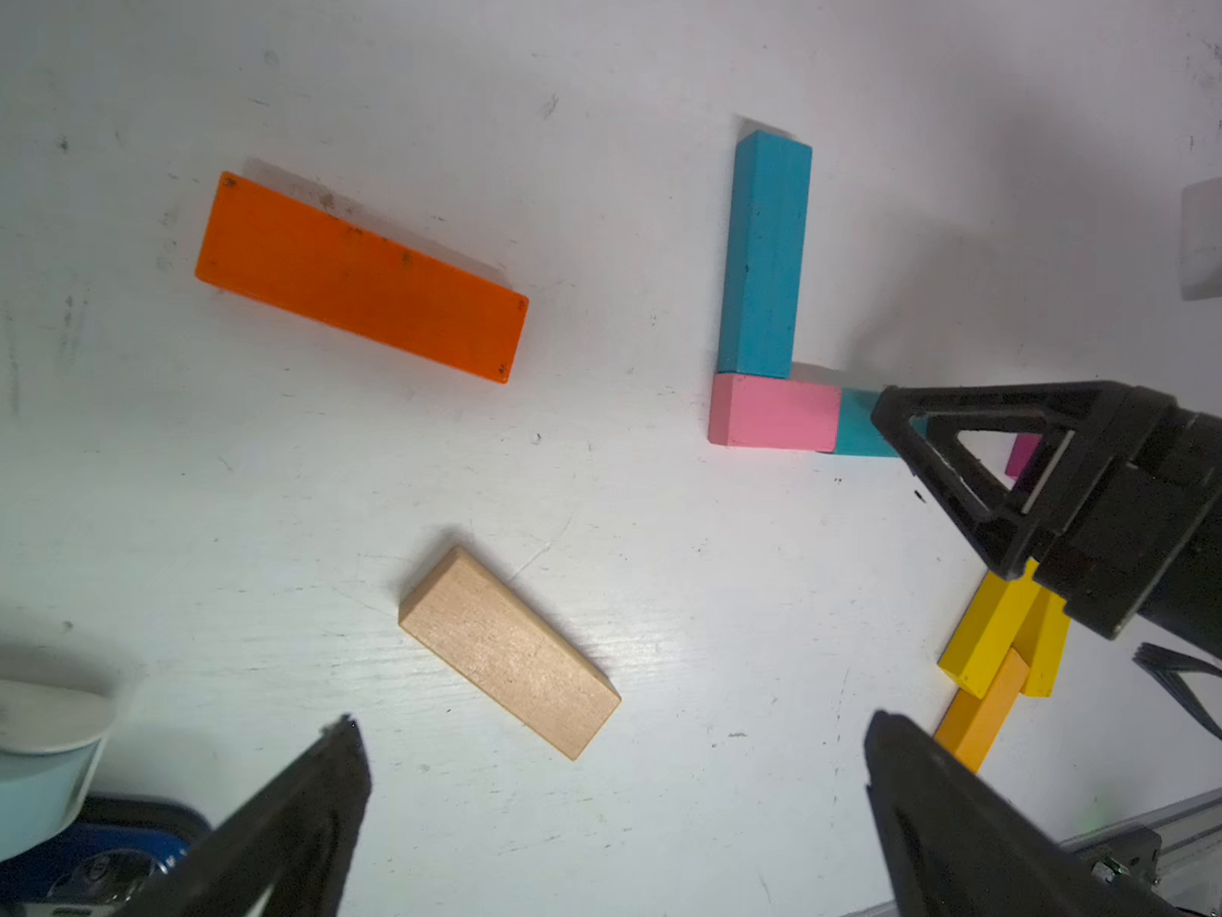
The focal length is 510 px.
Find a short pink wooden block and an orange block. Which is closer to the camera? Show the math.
Short pink wooden block: at (762, 412), depth ≈ 21.7 cm
Orange block: at (278, 250), depth ≈ 14.8 cm
Comparison: 14.8 < 21.7
Closer: orange block
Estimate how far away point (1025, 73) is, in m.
0.279
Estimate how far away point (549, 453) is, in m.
0.200
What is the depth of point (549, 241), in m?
0.190
